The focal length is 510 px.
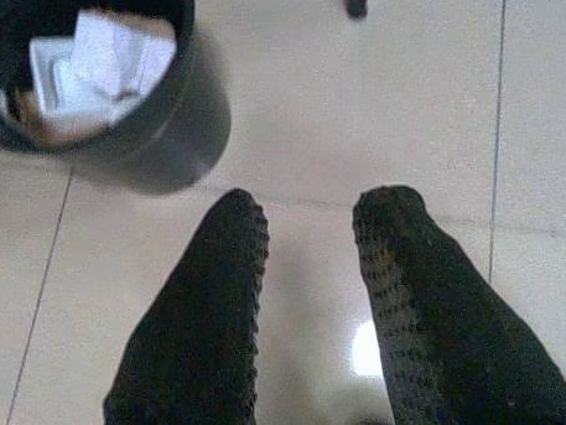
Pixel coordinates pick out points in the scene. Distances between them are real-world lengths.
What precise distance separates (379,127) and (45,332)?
52.4cm

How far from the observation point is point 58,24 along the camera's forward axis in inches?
22.91

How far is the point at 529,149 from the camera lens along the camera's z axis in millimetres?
625

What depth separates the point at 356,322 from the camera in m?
0.625

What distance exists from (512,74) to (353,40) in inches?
8.25

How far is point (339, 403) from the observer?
61.3 cm

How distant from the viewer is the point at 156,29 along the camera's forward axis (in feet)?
1.885

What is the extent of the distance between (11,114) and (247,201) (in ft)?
1.816

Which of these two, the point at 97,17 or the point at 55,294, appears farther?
the point at 55,294

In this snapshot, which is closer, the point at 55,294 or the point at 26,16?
the point at 26,16

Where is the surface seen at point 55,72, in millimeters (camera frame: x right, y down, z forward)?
(-265, -163, 572)

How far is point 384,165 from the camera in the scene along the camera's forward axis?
0.649 m

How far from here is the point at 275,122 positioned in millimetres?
680

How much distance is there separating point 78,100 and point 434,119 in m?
0.439

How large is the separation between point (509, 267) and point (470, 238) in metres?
0.055

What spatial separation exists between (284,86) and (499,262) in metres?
0.354

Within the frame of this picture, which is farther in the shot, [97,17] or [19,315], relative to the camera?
[19,315]

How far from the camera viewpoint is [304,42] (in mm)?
691

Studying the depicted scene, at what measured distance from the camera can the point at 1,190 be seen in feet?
2.399

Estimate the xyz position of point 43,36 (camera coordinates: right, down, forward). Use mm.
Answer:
(-283, -208, 578)

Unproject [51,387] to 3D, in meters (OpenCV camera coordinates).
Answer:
(-0.303, 0.228, 0.668)
